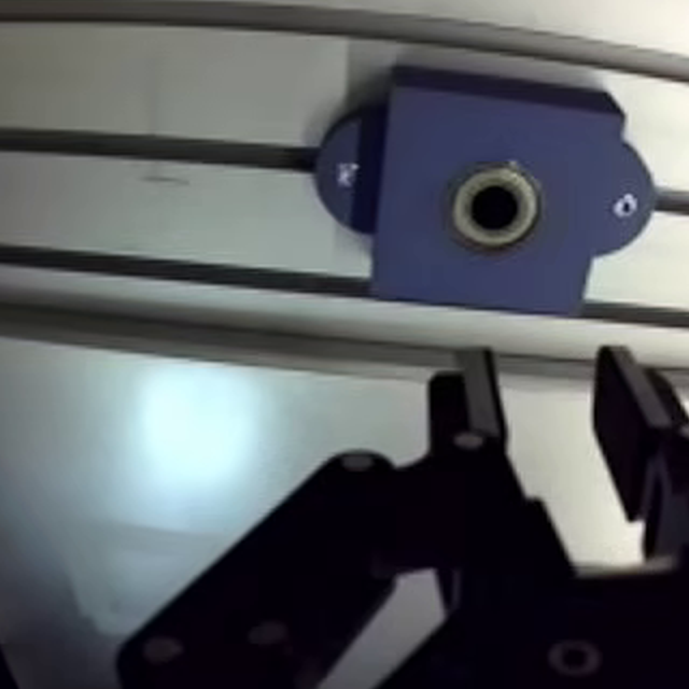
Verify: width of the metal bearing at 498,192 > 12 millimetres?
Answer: yes
